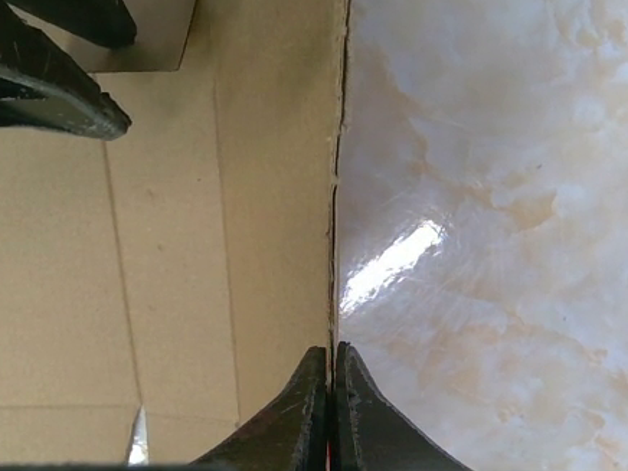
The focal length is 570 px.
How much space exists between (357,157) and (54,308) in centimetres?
14.8

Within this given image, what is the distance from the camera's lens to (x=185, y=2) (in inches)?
8.66

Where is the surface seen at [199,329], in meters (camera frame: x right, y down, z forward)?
(-0.050, 0.042, 0.250)

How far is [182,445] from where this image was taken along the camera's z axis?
10.49 inches

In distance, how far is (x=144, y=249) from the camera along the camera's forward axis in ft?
0.799

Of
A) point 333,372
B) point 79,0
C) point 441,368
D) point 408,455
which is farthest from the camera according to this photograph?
point 441,368

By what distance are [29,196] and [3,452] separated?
0.129m

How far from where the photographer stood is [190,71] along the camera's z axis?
0.225m

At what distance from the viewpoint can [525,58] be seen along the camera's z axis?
0.221 meters

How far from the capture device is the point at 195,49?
0.224m

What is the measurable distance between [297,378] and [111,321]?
0.163m

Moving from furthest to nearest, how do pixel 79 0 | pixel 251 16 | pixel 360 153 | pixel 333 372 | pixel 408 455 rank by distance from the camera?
pixel 360 153
pixel 251 16
pixel 79 0
pixel 333 372
pixel 408 455

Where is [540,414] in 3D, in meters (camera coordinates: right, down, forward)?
(0.110, 0.086, 0.260)

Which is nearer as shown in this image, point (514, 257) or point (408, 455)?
point (408, 455)

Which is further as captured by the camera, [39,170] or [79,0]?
[39,170]

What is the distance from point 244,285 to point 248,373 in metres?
0.042

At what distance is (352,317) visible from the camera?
0.823 ft

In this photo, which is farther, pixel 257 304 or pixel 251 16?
pixel 257 304

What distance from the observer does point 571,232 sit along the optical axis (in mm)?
237

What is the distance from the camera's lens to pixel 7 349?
258 millimetres

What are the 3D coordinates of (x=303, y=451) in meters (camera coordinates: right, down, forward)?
(-0.002, 0.031, 0.080)

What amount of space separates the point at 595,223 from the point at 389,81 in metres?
0.107

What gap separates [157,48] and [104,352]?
0.133m
